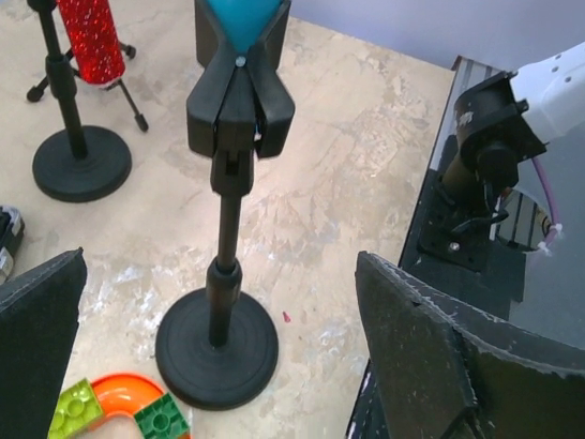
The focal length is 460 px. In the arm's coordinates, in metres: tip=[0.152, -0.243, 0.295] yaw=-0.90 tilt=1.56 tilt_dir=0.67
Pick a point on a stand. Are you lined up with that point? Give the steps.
Stand: pixel (216, 339)
Going straight down, the gripper lands: below the image
Offset right in the image ≈ 0.002 m
Offset up in the image ≈ 0.076 m
Image right, in the arm's axes = (cos(yaw), sin(yaw)) = (cos(-0.90), sin(-0.90)) = (0.622, -0.783)
Image up, in the arm's axes = (-sin(yaw), cos(yaw)) = (0.783, 0.622)
Move = offset right × image right + offset up × image up = 0.002 × (0.622, -0.783) + 0.076 × (0.783, 0.622) = (0.061, 0.046) m
Goal = tip + move = (0.152, -0.243) + (0.061, 0.046) = (0.213, -0.197) m
Length of the move = √(0.061² + 0.046²) = 0.076 m
Lined up (within 0.02 m)? 0.076 ≥ 0.02, so no
